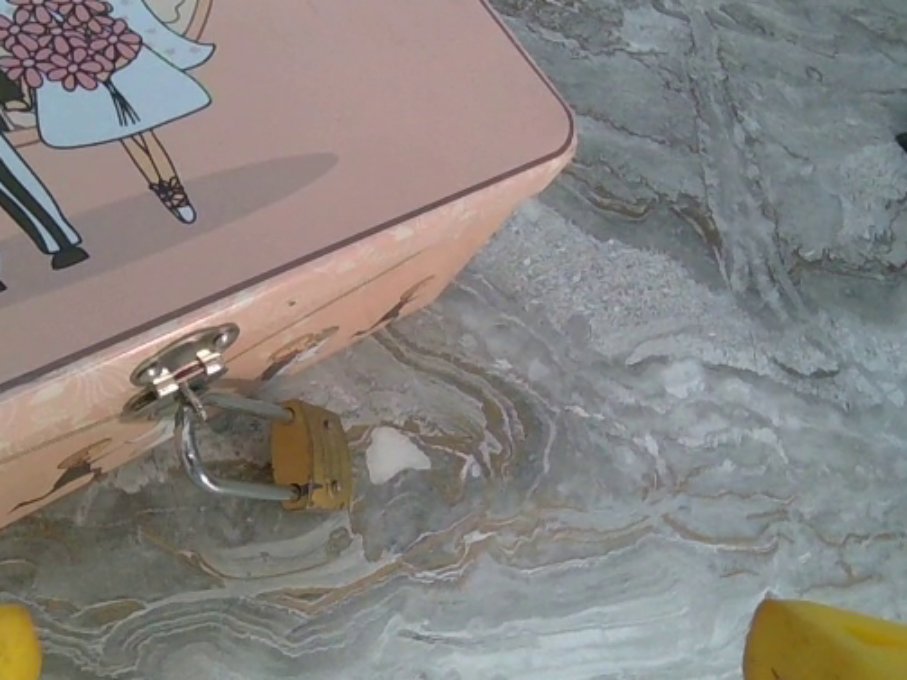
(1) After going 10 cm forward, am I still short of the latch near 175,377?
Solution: no
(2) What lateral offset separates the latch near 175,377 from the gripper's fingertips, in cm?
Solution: left: 4.2 cm
